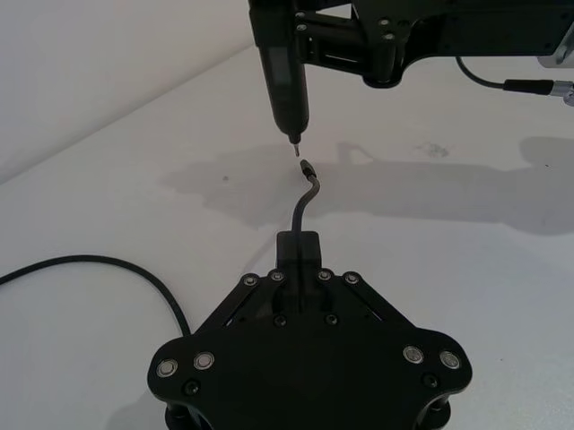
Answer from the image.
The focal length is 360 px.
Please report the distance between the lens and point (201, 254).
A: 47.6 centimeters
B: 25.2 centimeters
B: 25.2 centimeters
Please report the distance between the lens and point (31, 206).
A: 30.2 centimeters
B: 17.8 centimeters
A: 30.2 centimeters
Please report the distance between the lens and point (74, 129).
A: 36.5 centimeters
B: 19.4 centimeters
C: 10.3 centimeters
A: 36.5 centimeters
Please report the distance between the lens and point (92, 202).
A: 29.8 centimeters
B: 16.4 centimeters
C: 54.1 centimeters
A: 29.8 centimeters
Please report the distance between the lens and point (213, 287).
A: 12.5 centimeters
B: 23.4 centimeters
B: 23.4 centimeters
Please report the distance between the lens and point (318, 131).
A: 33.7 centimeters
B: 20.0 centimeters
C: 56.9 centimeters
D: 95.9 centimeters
A: 33.7 centimeters
